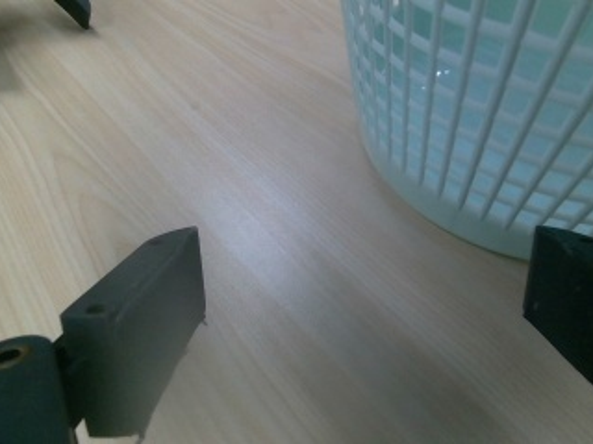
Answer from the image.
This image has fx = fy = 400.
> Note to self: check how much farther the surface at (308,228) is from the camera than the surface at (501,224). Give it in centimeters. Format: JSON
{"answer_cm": 4.3}
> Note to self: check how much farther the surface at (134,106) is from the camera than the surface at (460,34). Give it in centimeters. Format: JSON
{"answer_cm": 15.5}
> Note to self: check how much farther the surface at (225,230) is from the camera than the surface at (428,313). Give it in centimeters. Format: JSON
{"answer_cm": 3.5}
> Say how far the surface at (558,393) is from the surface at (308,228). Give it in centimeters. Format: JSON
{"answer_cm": 12.1}
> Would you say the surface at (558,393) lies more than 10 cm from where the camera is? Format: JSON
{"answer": true}
